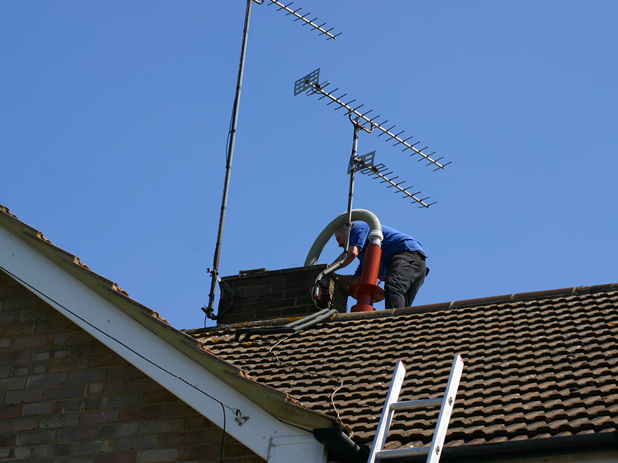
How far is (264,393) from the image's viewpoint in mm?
10395

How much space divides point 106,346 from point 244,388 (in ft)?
5.92

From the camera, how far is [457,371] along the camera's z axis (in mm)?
9755

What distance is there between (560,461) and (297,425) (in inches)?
65.3

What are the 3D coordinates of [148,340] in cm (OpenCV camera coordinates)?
(-110, 75, 1155)

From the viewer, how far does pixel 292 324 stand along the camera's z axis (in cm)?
1585

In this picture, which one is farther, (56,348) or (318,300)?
(318,300)

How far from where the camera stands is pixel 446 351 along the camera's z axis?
13463mm

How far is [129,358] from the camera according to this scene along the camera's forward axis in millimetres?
11595

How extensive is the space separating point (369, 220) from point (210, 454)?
916 cm

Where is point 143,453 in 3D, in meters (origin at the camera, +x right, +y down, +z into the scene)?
(-1.09, 1.47, 11.16)

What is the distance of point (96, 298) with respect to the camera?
39.6 ft

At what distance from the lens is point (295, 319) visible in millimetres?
16659

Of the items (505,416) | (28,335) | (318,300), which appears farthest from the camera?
(318,300)

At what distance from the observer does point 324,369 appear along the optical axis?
13.5 metres

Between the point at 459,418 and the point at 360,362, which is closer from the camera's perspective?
the point at 459,418

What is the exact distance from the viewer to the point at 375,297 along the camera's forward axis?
1838 cm

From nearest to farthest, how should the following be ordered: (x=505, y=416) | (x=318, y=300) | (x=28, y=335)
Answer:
1. (x=505, y=416)
2. (x=28, y=335)
3. (x=318, y=300)

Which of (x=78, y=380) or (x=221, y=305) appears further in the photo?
(x=221, y=305)

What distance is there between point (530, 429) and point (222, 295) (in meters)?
8.79

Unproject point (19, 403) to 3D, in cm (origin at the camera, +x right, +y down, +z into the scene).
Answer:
(-206, 122, 1203)

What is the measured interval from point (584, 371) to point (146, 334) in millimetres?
3042

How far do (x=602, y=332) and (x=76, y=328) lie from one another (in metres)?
4.04
